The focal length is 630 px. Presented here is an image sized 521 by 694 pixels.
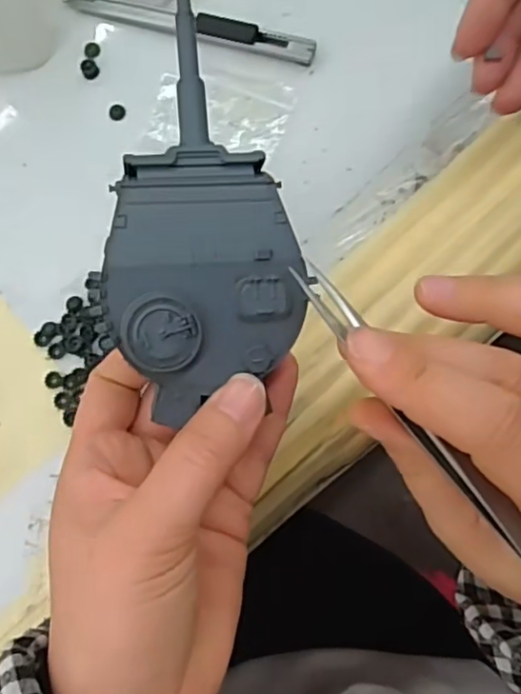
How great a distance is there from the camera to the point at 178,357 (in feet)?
0.63

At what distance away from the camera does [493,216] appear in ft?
0.93

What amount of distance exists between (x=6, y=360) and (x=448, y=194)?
219mm

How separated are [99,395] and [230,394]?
0.06m

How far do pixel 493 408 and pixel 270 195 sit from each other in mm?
95

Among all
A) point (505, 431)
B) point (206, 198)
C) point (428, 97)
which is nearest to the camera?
point (505, 431)

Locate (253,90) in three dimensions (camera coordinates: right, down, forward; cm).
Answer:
(-0.4, -12.6, 31.0)

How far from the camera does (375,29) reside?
12.33 inches

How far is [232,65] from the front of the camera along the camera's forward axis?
31.1 cm

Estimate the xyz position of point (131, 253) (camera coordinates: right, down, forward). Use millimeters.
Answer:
(-40, -29, 192)

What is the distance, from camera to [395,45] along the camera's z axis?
0.31 m

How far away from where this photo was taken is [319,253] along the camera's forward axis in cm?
29.2

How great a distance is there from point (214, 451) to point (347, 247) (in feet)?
0.46

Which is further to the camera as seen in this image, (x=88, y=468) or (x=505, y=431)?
(x=88, y=468)

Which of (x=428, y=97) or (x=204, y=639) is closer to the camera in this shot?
(x=204, y=639)

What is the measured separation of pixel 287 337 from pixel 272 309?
1.1 cm

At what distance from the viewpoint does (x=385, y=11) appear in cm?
31.4

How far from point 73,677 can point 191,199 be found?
0.15 meters

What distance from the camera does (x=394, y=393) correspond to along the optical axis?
16.5cm

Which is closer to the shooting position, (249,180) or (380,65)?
(249,180)

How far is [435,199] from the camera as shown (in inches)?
11.42

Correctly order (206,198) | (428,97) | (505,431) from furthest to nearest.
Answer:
1. (428,97)
2. (206,198)
3. (505,431)

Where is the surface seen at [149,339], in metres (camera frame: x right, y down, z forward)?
(-0.034, -0.002, 0.188)
